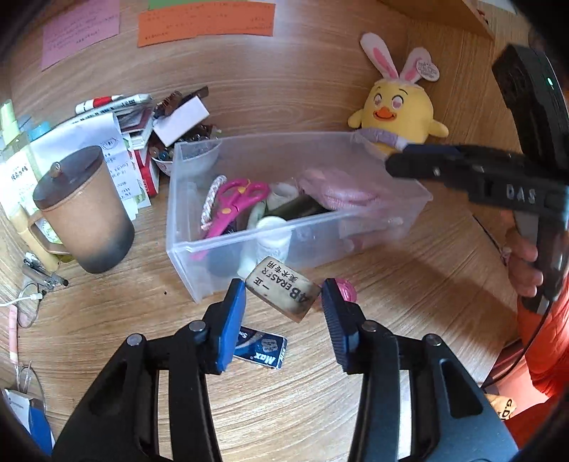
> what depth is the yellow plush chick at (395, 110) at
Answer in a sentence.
It's 30.9 cm away.
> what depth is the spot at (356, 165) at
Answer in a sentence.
It's 31.4 cm away.
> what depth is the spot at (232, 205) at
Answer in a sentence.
It's 21.5 cm away.
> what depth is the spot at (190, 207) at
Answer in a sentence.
It's 23.7 cm away.
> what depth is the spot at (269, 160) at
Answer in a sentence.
It's 28.3 cm away.
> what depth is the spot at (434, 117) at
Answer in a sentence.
It's 33.4 cm away.
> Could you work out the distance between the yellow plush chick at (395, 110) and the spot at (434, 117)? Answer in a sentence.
My estimate is 12.5 cm.
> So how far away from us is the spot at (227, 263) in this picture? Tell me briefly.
Somewhere near 15.5 cm.
